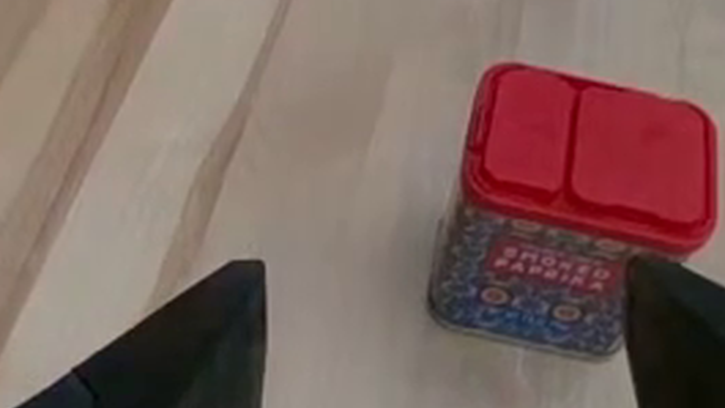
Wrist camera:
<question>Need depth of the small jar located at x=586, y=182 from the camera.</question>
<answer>8.8in</answer>
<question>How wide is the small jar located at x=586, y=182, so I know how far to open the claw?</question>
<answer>2.5in</answer>
